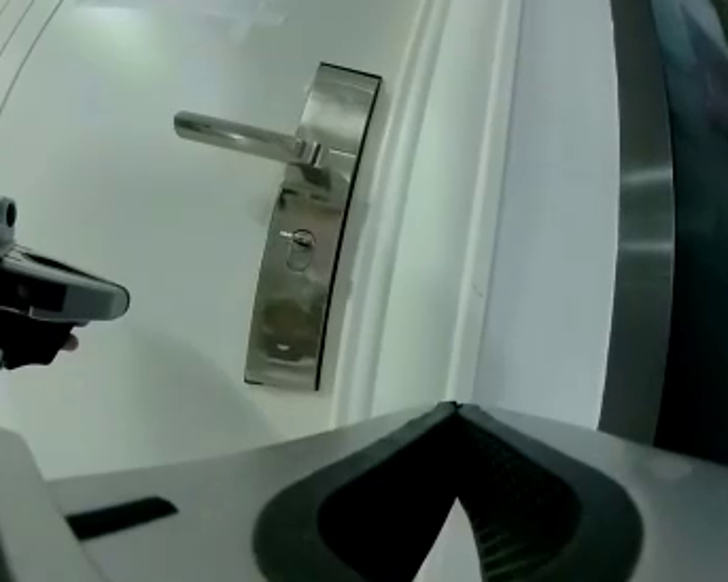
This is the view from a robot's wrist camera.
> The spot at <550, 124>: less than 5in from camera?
no
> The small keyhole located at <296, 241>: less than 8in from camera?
no
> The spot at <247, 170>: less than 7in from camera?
no
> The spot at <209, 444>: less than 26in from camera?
yes
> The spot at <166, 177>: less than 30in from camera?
yes
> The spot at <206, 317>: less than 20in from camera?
yes
